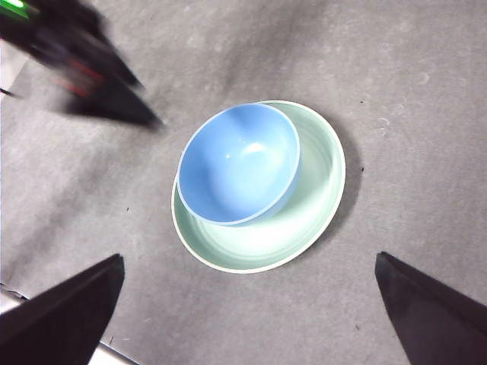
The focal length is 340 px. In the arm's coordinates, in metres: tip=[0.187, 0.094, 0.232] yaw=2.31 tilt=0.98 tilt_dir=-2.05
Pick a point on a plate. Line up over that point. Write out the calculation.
Plate: at (319, 171)
Where the gripper would land: (363, 331)
Offset right in the image ≈ -0.018 m
Offset up in the image ≈ 0.157 m
Image right, in the arm's axes = (cos(yaw), sin(yaw)) = (cos(2.31), sin(2.31)) = (-0.674, 0.739)
Image up, in the arm's axes = (-sin(yaw), cos(yaw)) = (-0.739, -0.674)
Move = offset right × image right + offset up × image up = -0.018 × (-0.674, 0.739) + 0.157 × (-0.739, -0.674) = (-0.104, -0.119) m
Target = tip + move = (0.187, 0.094) + (-0.104, -0.119) = (0.083, -0.025) m
Length of the move = √((-0.104)² + (-0.119)²) = 0.158 m
Already lined up (within 0.02 m)? 0.158 ≥ 0.02, so no
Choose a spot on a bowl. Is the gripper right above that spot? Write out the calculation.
Bowl: at (237, 163)
Where the gripper would land: (363, 331)
Offset right in the image ≈ -0.111 m
Offset up in the image ≈ 0.187 m
Image right, in the arm's axes = (cos(yaw), sin(yaw)) = (cos(2.31), sin(2.31)) = (-0.674, 0.739)
Image up, in the arm's axes = (-sin(yaw), cos(yaw)) = (-0.739, -0.674)
Move = offset right × image right + offset up × image up = -0.111 × (-0.674, 0.739) + 0.187 × (-0.739, -0.674) = (-0.063, -0.208) m
Target = tip + move = (0.187, 0.094) + (-0.063, -0.208) = (0.124, -0.114) m
Length of the move = √((-0.063)² + (-0.208)²) = 0.217 m
Lined up (within 0.02 m)? 0.217 ≥ 0.02, so no
